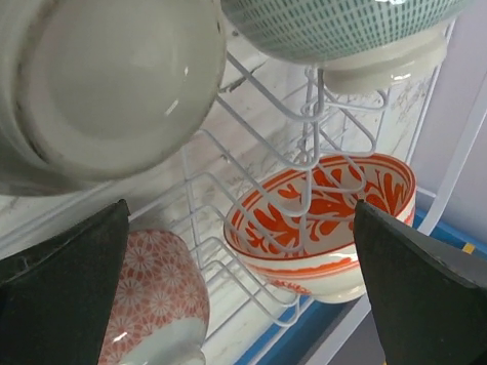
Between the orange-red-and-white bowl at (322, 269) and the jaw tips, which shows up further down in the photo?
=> In the photo, the orange-red-and-white bowl at (322, 269) appears further down.
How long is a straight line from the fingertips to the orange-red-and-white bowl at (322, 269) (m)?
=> I'd put it at 0.066 m.
